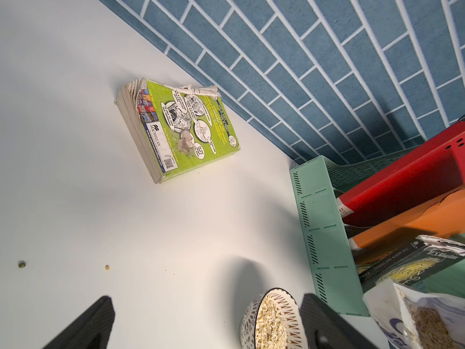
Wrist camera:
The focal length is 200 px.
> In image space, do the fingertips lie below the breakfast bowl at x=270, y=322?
no
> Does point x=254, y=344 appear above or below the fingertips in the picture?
below
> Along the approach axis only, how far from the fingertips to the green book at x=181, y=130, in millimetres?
~227 mm
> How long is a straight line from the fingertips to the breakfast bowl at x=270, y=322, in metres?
~0.242 m
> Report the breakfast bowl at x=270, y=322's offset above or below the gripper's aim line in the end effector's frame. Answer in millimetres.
199 mm down
